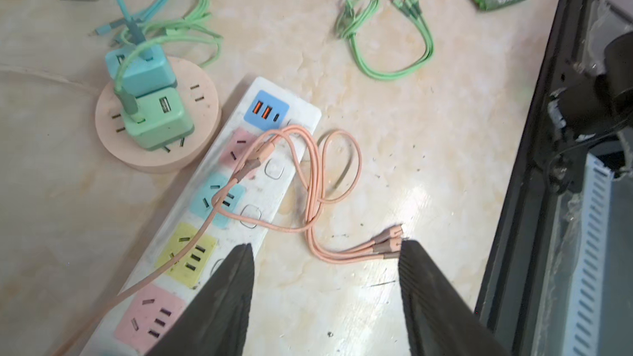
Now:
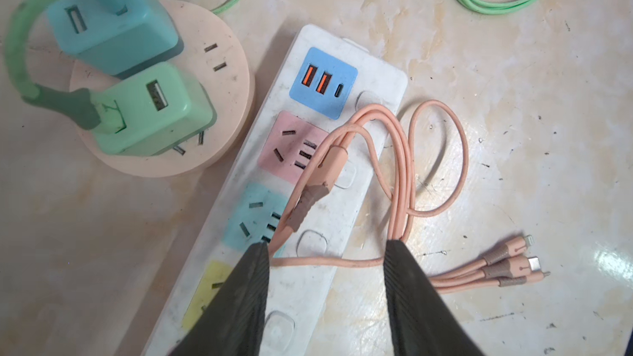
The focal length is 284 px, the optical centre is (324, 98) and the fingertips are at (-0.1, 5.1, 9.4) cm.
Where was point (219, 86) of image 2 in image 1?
[197, 110]
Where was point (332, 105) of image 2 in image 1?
[271, 126]
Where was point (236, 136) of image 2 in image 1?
[206, 144]
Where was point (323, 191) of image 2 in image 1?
[257, 163]
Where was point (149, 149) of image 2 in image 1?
[151, 141]
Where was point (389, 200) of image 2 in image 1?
[306, 191]
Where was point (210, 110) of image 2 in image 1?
[191, 123]
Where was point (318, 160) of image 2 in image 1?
[255, 147]
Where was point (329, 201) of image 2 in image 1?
[264, 186]
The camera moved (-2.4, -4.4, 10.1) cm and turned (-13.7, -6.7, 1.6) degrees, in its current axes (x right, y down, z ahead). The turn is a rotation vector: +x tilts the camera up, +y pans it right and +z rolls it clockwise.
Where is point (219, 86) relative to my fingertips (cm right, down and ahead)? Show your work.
In image 1: (197, 110)
Lens distortion: small
Without the rotation = (197, 110) rotated by (13.7, 6.7, -1.6) degrees = (233, 45)
Disparity in y = 45 - 86 = -41 px
Pixels from centre = 45 - 98 = -53 px
Depth = (focal length * move down - pixels from centre * move ahead) / disparity = (284 * (-4.4) - (-53) * 10.1) / (-41) = (-1249.6 - (-535.3)) / (-41) = -714.3 / (-41) = 17.4 cm
Right of the camera = (x - centre x) * depth / focal length = (219 - 324) * 17.4 / 284 = -6.4 cm
Down from the camera = (y - centre y) * depth / focal length = (86 - 98) * 17.4 / 284 = -0.7 cm
Offset = (right, down, depth) - fingertips = (-6.4, -0.7, 17.4) - (-0.1, 5.1, 9.4) = (-6.3, -5.8, 8.0) cm
Between the fingers? no
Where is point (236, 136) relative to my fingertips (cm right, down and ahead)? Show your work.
In image 1: (206, 144)
Lens distortion: small
Without the rotation = (206, 144) rotated by (13.7, 6.7, -1.6) degrees = (245, 78)
Disparity in y = 78 - 136 = -58 px
Pixels from centre = 78 - 98 = -20 px
Depth = (focal length * move down - pixels from centre * move ahead) / disparity = (284 * (-4.4) - (-20) * 10.1) / (-58) = (-1249.6 - (-202)) / (-58) = -1047.6 / (-58) = 18.1 cm
Right of the camera = (x - centre x) * depth / focal length = (236 - 324) * 18.1 / 284 = -5.6 cm
Down from the camera = (y - centre y) * depth / focal length = (136 - 98) * 18.1 / 284 = 2.4 cm
Offset = (right, down, depth) - fingertips = (-5.6, 2.4, 18.1) - (-0.1, 5.1, 9.4) = (-5.5, -2.7, 8.7) cm
Between the fingers? no
